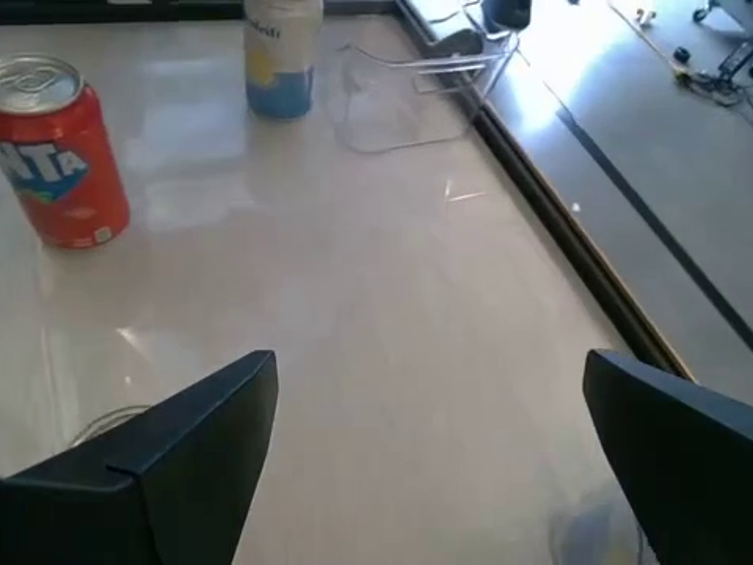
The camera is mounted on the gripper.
**Up or down, in the image from the gripper's camera, to point the fingers at the red can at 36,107?
1) down
2) up**
2

**Lateral shift needed to align the end effector with the red can?
1) left 0.207 m
2) right 0.207 m**
1

**How far does the hand have to reach forward to get level with the red can?
1) 0.201 m
2) 0.050 m
3) 0.101 m**
1

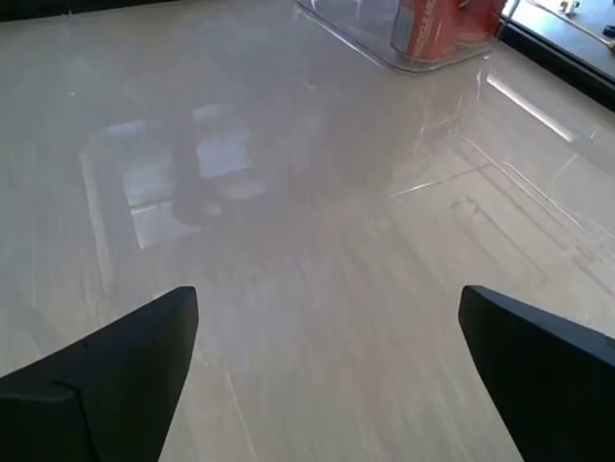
**Up or down, in the image from the gripper's camera, to point the fingers at the can at 424,26?
1) up
2) down**
1

**Lateral shift needed to align the end effector with the can at 424,26?
1) right 0.113 m
2) left 0.113 m**
1

**How far does the hand have to reach forward to get level with the can at 424,26?
1) 0.673 m
2) 0.342 m**
2

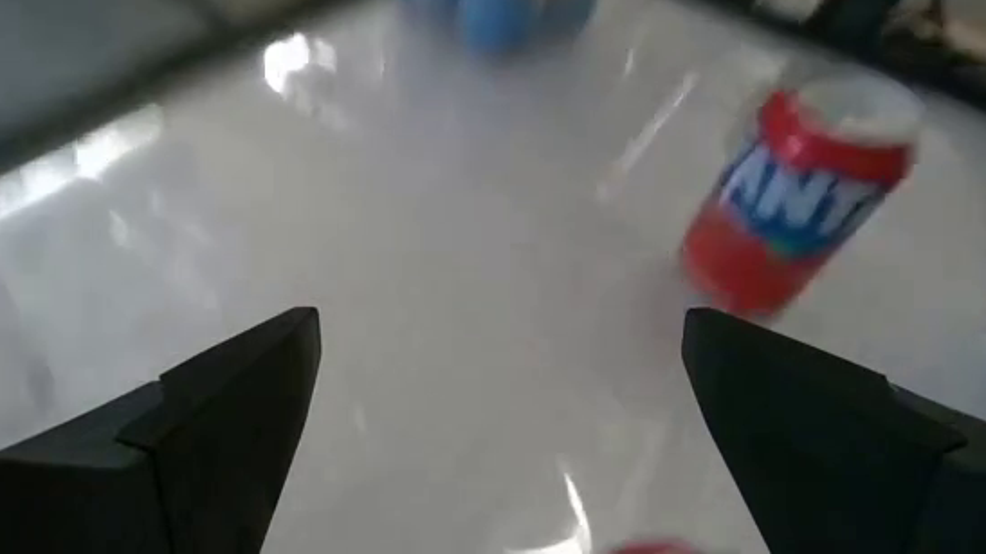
**Lateral shift needed to align the end effector with the red Fanta can?
1) right 0.140 m
2) left 0.140 m**
1

**How far does the hand have to reach forward to get level with the red Fanta can?
1) 0.138 m
2) 0.208 m**
1

